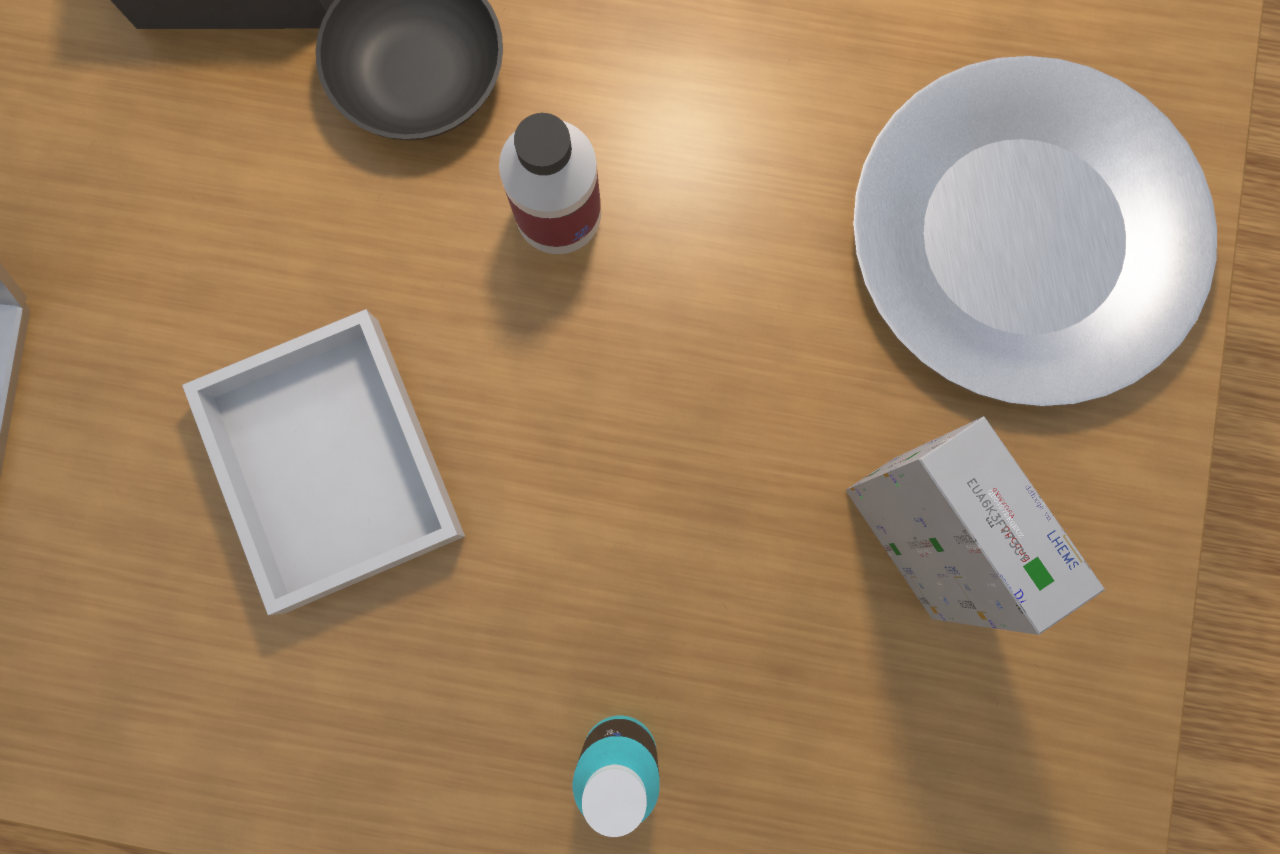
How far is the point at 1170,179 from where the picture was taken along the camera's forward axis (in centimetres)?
65.2

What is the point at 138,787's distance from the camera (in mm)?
615

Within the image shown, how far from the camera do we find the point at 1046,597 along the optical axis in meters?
0.461

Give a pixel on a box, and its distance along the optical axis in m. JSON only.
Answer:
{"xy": [974, 534], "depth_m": 0.465}

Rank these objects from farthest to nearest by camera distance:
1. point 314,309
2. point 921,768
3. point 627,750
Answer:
1. point 314,309
2. point 921,768
3. point 627,750

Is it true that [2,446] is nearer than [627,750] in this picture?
No

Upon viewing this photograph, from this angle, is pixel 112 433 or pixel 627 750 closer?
pixel 627 750

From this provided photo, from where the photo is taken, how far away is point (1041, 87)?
2.166 feet

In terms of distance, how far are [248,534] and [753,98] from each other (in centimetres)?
41.4

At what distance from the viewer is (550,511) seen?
638 mm

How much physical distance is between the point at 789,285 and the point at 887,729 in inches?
10.90

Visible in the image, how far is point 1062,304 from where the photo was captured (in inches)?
25.66

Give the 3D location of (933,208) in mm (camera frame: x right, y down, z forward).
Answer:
(186, -139, 661)

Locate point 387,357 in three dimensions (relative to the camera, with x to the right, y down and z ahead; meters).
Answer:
(-0.152, -0.042, 0.629)

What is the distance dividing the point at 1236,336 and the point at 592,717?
112.1cm

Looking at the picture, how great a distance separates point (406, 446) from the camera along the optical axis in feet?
2.100

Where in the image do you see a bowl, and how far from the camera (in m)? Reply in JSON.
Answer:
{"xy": [409, 63], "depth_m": 0.675}

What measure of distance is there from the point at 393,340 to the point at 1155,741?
52.0 cm

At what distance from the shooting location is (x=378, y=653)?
2.052 feet
